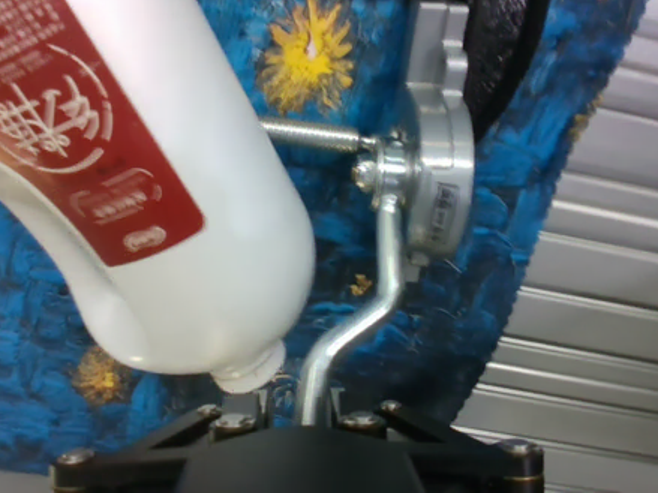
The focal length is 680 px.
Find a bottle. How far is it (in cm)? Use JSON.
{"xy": [44, 57], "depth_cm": 21.4}
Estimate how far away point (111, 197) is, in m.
0.239
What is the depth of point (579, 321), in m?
0.417
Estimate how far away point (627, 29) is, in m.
0.330
